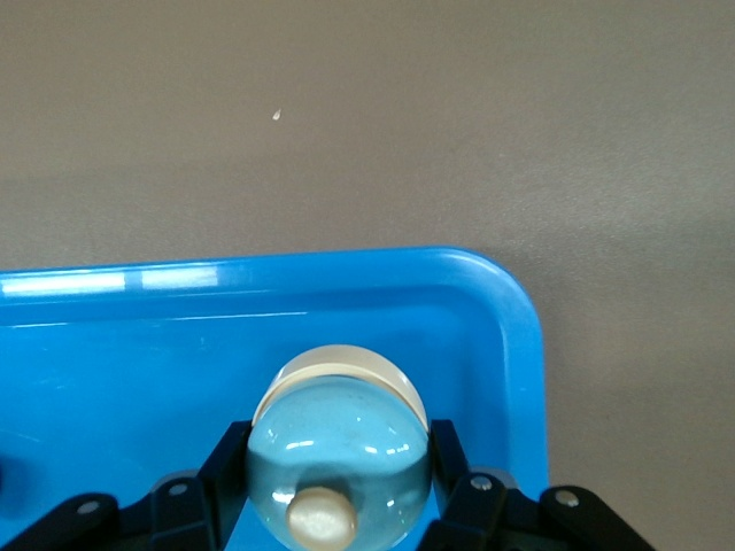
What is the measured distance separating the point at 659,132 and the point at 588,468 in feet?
0.474

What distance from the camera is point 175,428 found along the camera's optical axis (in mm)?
201

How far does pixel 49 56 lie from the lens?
200 mm

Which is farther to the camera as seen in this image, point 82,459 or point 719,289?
point 82,459

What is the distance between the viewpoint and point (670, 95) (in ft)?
0.594

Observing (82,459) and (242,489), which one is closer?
(242,489)

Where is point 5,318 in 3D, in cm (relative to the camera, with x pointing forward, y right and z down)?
(19.4, -16.1, 1.8)

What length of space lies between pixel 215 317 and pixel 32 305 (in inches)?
2.65

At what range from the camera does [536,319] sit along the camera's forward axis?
0.511 feet

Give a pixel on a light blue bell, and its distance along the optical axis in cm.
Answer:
[339, 442], 12.1 cm

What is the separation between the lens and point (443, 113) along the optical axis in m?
0.188

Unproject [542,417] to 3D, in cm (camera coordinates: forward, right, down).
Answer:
(15.7, 6.1, 5.0)

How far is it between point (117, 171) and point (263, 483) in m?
0.154

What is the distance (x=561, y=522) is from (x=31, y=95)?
261mm

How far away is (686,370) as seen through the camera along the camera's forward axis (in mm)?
184

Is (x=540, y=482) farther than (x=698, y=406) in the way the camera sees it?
No

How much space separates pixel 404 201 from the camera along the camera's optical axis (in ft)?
0.624

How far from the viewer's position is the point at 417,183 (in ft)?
0.622
